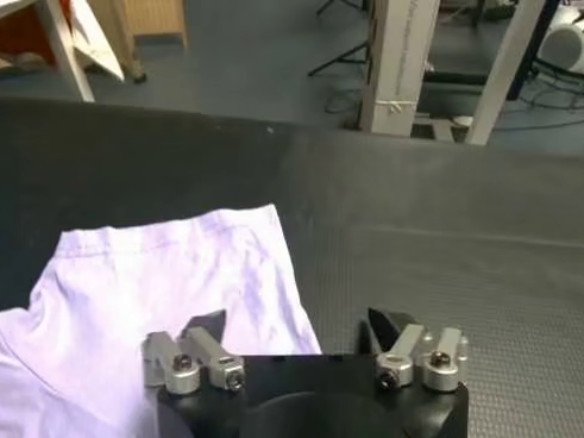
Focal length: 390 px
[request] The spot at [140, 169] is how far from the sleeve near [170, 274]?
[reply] 11.9 centimetres
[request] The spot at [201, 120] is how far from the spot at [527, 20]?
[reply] 104.6 centimetres
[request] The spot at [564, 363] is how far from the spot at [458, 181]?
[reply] 14.9 centimetres
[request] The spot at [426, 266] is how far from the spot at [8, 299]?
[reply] 26.6 centimetres
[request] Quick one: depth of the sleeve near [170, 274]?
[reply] 24.8 centimetres
